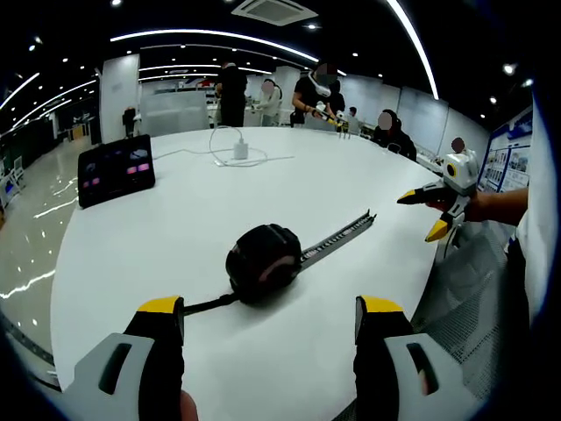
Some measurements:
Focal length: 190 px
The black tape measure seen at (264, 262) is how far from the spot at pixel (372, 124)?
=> I'd say 6.286 m.
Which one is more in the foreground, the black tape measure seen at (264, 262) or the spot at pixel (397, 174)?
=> Going with the black tape measure seen at (264, 262).
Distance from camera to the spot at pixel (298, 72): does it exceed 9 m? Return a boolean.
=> False
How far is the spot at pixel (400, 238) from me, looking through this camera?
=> Somewhere near 0.356 m.
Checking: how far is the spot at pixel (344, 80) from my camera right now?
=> Approximately 5.081 m.
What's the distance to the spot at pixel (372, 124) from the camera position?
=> I'd say 4.846 m.
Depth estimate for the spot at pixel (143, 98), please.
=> Depth: 0.715 m.
